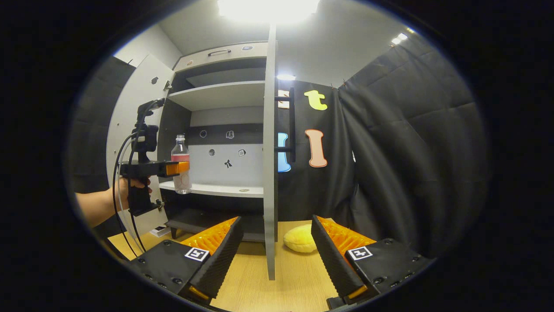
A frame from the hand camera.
The depth at the point at (261, 147) is 73.3 centimetres.
The depth at the point at (234, 124) is 72.3 centimetres.
The depth gap between the point at (268, 206) and the farther point at (324, 115) is 86.6 centimetres.
